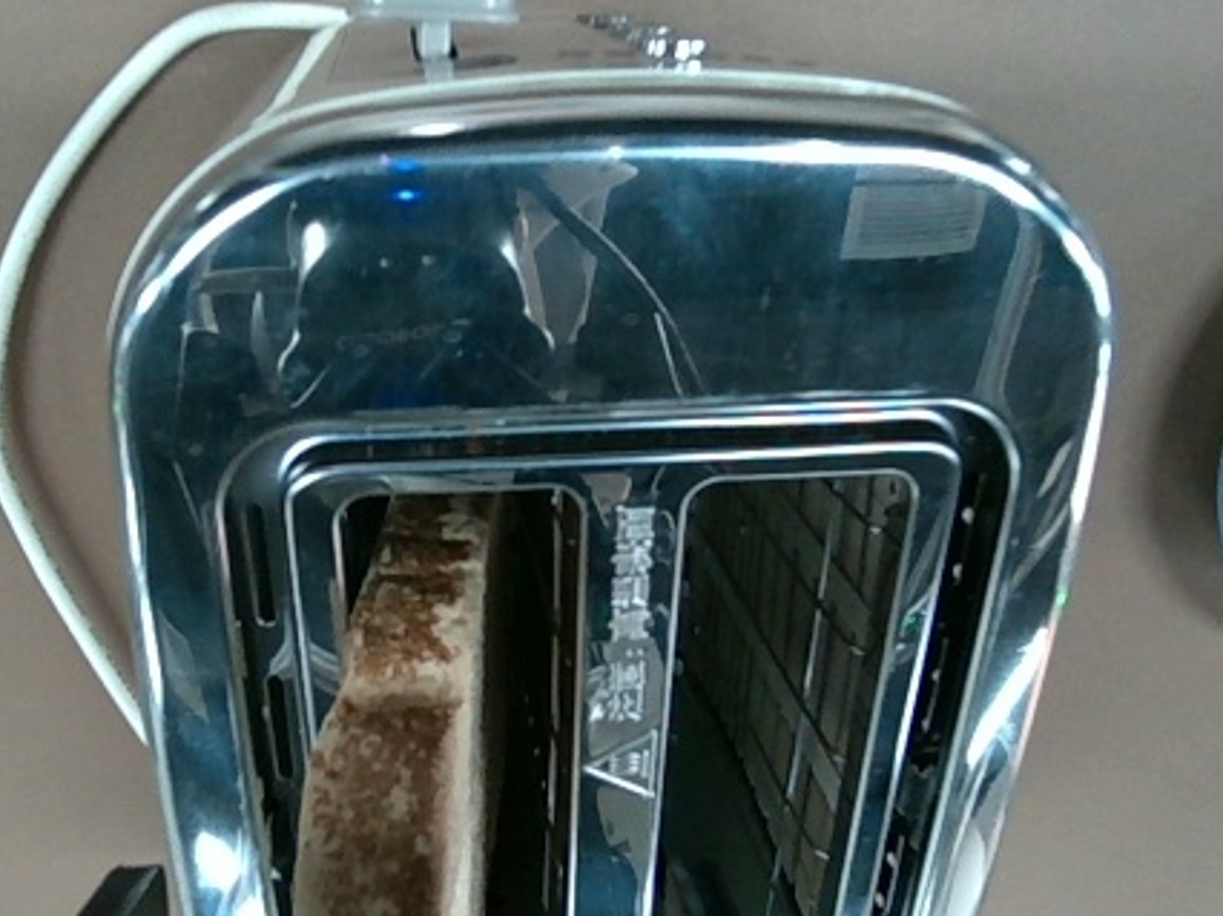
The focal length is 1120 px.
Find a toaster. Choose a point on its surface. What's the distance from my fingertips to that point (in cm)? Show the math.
Where the fingertips would meet: at (421, 907), depth ≈ 16.4 cm
Toaster: at (753, 328), depth ≈ 15.3 cm
Ahead = object depth − fingertip depth = 15.3 − 16.4 = -1.1 cm
Right of the fingertips ≈ 4.6 cm
Down from the fingertips ≈ -8.4 cm
Straight-line distance = √(ahead² + right² + down²) = √((-1.1)² + 4.6² + (-8.4)²) = 9.6 cm
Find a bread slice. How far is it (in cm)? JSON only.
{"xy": [403, 773], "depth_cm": 15.1}
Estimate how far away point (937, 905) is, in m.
0.211
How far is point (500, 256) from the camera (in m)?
0.147
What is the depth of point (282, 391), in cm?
15.2
